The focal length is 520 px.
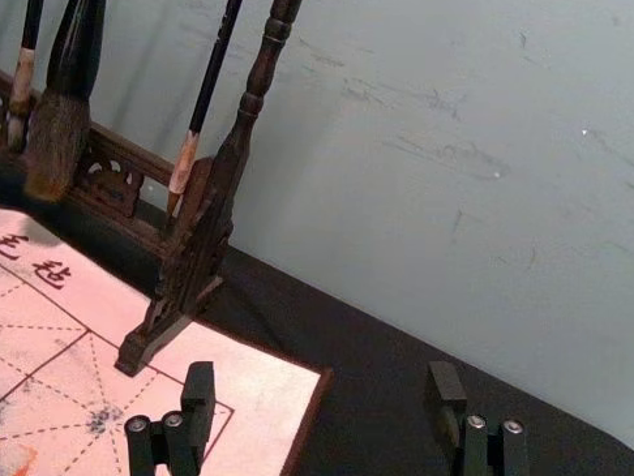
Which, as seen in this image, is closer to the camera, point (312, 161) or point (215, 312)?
point (215, 312)

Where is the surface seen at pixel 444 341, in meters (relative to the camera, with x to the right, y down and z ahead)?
(0.105, 0.085, 0.435)

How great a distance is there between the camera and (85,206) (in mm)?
323

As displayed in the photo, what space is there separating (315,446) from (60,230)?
0.235 m

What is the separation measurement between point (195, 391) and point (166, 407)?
0.153 metres

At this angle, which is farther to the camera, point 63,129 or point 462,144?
point 462,144

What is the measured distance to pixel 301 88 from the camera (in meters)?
0.390

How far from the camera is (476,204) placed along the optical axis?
39.1 cm

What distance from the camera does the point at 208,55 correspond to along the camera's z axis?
400mm

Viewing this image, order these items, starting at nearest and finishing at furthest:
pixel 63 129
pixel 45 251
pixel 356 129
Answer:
pixel 63 129, pixel 45 251, pixel 356 129

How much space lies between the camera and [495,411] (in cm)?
39.3

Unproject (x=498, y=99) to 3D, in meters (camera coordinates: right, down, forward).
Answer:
(0.128, -0.098, 0.361)

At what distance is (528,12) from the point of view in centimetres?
33.8

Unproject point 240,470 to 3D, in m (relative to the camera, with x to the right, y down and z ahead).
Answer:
(-0.040, 0.120, 0.269)

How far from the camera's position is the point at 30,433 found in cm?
24.1

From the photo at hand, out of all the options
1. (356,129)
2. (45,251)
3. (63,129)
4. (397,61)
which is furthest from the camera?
(356,129)

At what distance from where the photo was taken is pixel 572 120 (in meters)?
0.356

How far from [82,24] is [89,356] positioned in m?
0.185

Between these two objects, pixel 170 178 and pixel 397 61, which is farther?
pixel 397 61

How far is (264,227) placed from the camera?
17.21 inches

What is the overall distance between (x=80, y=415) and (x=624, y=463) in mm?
390

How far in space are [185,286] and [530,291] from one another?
0.262 meters

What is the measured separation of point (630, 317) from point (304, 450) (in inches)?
10.63
